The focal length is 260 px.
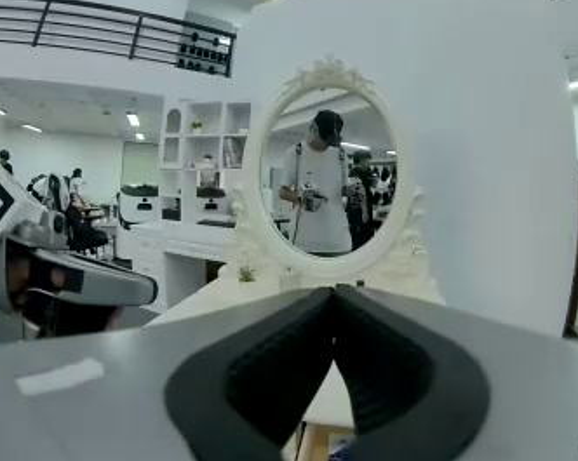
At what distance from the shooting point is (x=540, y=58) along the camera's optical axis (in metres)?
0.493

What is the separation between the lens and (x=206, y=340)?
79 mm

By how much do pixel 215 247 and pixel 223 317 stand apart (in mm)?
1951

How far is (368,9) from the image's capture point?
104.5 centimetres

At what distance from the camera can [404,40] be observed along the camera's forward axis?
35.19 inches

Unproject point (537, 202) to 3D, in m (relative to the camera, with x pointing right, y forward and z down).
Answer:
(0.772, 0.617, -0.039)

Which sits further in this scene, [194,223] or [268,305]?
[194,223]

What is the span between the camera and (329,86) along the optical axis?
2.381ft

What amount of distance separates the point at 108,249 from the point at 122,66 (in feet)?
8.129

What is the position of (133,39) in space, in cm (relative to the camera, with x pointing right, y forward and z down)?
(-241.3, 296.9, -256.9)

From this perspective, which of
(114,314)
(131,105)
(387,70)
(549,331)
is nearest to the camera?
(114,314)

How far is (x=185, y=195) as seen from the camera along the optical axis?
243.6 centimetres

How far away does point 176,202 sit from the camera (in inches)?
99.58

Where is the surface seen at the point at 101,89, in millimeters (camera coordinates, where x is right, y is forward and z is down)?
(-2744, 3065, -1782)

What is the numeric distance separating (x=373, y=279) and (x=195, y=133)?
6.871 ft

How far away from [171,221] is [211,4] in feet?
12.944

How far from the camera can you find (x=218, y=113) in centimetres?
217.9

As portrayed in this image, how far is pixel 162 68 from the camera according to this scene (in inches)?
126.77

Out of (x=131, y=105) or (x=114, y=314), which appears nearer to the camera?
(x=114, y=314)

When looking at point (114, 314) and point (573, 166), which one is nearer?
point (114, 314)

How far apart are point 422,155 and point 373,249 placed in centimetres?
44.0

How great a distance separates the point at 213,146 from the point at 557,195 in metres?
2.370

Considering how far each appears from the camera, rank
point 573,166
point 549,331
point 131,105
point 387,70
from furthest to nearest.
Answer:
point 131,105 → point 387,70 → point 549,331 → point 573,166
